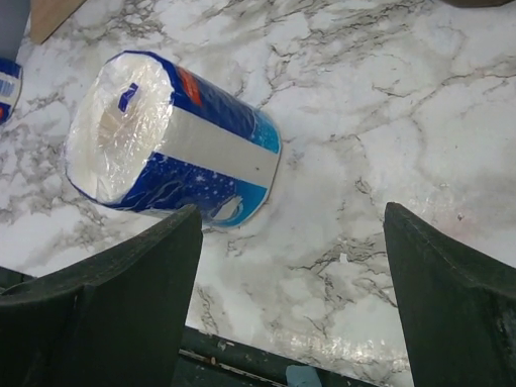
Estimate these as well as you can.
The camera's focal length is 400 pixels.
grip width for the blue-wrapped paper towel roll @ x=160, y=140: 91 mm
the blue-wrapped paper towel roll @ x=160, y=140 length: 147 mm
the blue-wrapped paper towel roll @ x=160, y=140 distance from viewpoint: 225 mm
